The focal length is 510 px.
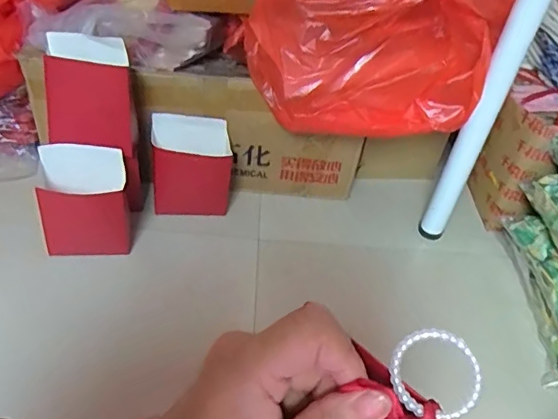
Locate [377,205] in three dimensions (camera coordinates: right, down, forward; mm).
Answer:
(222, -12, 1170)

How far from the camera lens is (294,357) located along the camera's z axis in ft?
0.681

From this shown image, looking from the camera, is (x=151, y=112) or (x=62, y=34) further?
(x=151, y=112)

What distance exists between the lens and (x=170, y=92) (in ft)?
3.176

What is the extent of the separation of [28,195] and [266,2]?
26.22 inches

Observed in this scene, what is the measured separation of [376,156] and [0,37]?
84.8cm

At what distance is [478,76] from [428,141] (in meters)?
0.374

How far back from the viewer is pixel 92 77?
2.885 feet

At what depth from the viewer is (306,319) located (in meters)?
0.209

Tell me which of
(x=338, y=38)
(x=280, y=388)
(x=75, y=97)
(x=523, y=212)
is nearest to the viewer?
(x=280, y=388)

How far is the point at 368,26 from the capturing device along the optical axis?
832mm

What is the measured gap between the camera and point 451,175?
0.995 m

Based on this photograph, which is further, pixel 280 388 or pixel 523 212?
pixel 523 212

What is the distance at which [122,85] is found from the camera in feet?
2.882

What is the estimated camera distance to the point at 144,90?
0.971 meters

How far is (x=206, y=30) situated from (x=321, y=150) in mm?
334

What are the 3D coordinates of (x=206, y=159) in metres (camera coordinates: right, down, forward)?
(-0.142, -0.099, 0.992)

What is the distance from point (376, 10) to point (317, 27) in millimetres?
98

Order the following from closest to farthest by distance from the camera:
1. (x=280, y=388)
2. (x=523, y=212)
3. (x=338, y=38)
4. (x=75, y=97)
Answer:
(x=280, y=388)
(x=338, y=38)
(x=75, y=97)
(x=523, y=212)

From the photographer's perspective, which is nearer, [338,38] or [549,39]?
[338,38]

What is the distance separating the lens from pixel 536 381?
0.923 m

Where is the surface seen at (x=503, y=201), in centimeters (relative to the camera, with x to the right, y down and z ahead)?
(47.3, -1.9, 109.2)

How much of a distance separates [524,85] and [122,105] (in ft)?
2.796
